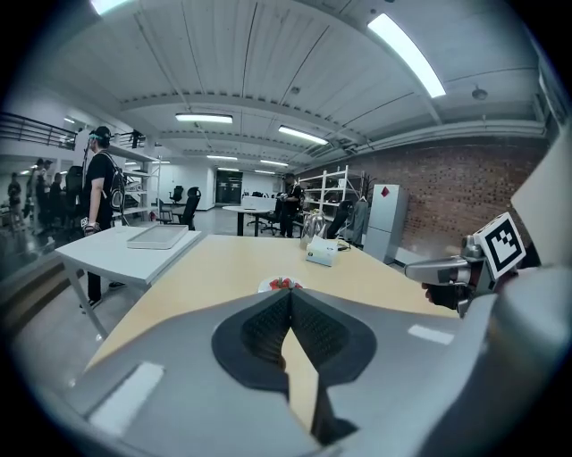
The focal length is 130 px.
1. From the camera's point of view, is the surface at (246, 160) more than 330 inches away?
no
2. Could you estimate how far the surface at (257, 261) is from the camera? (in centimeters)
~55.9 centimeters
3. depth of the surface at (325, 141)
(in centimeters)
~281.0 centimeters
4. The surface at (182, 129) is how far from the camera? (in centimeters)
~281.7 centimeters
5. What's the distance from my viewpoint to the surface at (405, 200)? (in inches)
~82.9 inches
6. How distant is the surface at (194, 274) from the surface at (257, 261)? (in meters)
~0.253 meters
